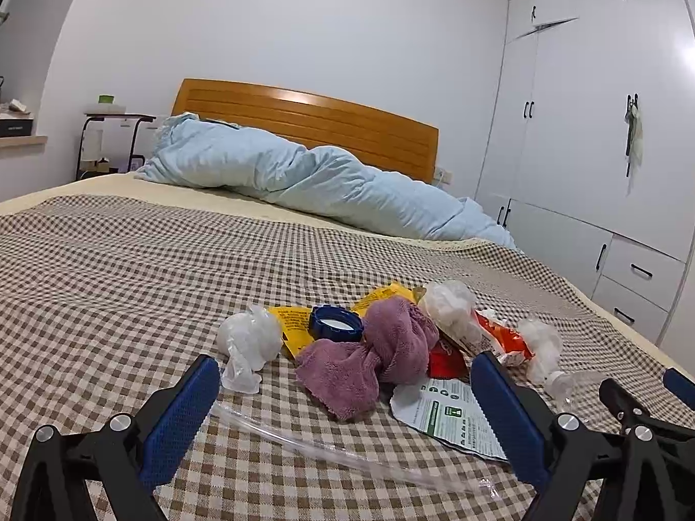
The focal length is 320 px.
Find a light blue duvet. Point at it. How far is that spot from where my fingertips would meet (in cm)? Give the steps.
Where the fingertips would meet: pixel (342, 351), depth: about 13.1 cm
Light blue duvet: pixel (258, 164), depth: about 102.1 cm
Forward = object depth - fingertip depth = 102.1 - 13.1 = 89.0 cm
Right of the fingertips: about -29.3 cm
Down from the fingertips: about -39.7 cm
Distance = sqrt(forward^2 + right^2 + down^2) = sqrt(89.0^2 + (-29.3)^2 + (-39.7)^2) = 101.8 cm
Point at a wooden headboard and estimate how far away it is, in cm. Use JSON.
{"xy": [386, 141], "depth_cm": 194.6}
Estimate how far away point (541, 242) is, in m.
1.525
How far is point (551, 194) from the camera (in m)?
1.458
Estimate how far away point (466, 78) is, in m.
1.925
